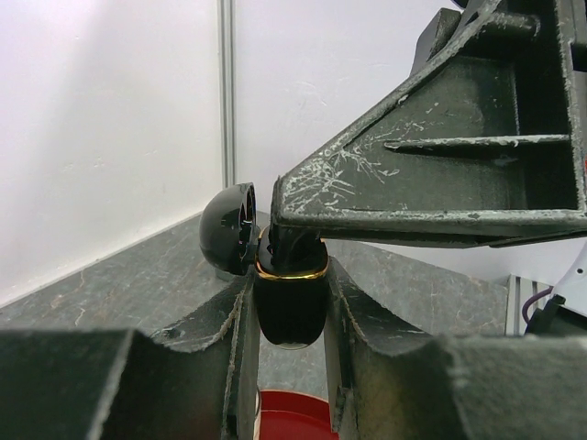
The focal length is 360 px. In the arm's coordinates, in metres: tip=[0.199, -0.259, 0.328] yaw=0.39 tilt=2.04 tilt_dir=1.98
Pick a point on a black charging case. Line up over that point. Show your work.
Black charging case: pixel (291, 313)
Where the gripper would land: below the image
Gap right in the image ~ 0.000 m
Gap up in the image ~ -0.038 m, ignoring height (the point only appears above the landing spot because of the viewpoint)
Image right, in the arm's axes = (cos(yaw), sin(yaw)) = (cos(0.39), sin(0.39)) = (0.925, 0.380)
Image up, in the arm's axes = (-sin(yaw), cos(yaw)) = (-0.380, 0.925)
Move = gap right * image right + gap up * image up = 0.000 * (0.925, 0.380) + (-0.038) * (-0.380, 0.925) = (0.014, -0.035) m
Goal = tip + move = (0.199, -0.259) + (0.014, -0.035) = (0.213, -0.294) m
Distance to move = sqrt(0.014**2 + (-0.035)**2) = 0.038 m
Lined up before moving (within 0.02 m)? 0.038 >= 0.02, so no
